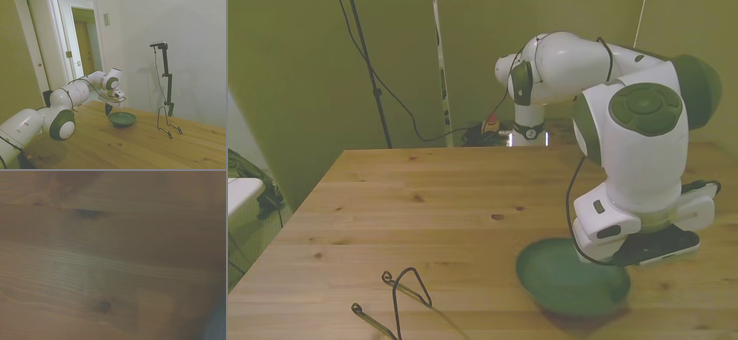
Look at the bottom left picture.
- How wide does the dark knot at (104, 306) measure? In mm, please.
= 11
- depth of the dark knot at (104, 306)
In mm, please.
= 189
